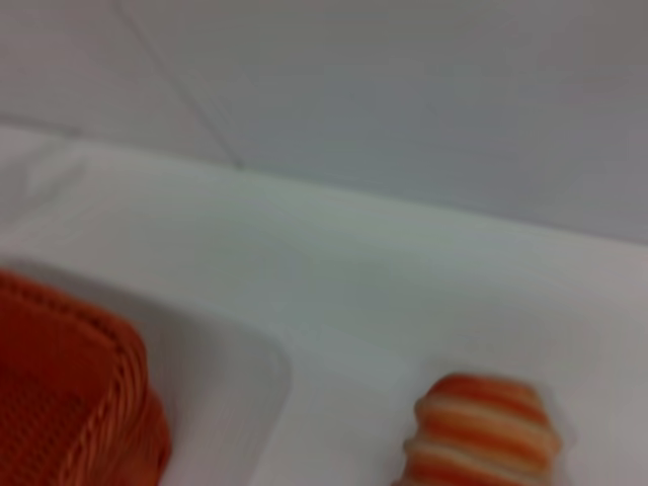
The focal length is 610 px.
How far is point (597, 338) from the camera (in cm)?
29.7
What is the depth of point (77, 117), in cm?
52.9
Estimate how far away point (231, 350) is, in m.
0.365
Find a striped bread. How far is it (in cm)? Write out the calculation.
Location: (487, 434)
Opposite edges: (418, 429), (553, 429)
Apparent size = 553 - 418 = 135 px
Real size ≈ 5.5 cm
Depth = focal length * real size / apparent size = 610 * 5.5 / 135 = 24.9 cm
